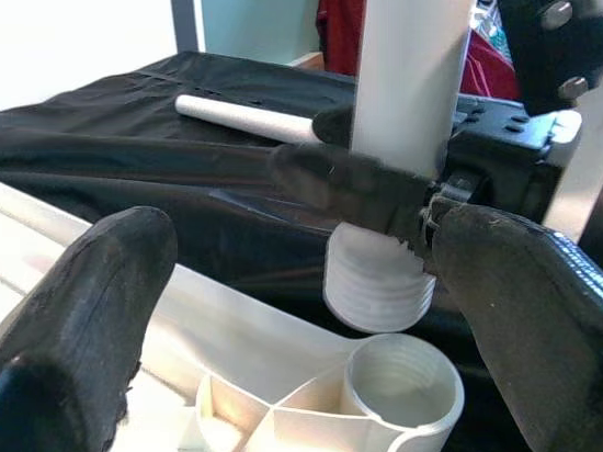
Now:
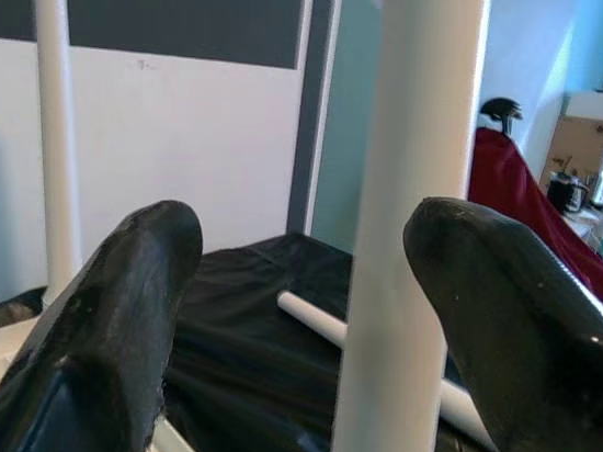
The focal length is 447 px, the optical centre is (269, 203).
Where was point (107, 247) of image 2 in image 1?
on the gripper
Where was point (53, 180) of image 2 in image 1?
out of view
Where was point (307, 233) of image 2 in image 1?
[199, 47]
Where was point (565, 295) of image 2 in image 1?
on the gripper
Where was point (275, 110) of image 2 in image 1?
out of view
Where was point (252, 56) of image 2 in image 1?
out of view
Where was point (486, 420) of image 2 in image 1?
on the gripper
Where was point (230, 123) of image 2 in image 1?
out of view
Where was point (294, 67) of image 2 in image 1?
out of view
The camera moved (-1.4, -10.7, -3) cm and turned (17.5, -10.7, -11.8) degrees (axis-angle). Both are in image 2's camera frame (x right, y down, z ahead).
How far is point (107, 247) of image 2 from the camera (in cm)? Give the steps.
Match in image 1: it moves with the camera, so can't triangulate
Depth by eye: about 7.5 cm
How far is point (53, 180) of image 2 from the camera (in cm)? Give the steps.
Match in image 1: out of view, so can't triangulate
Depth by eye: about 42.6 cm
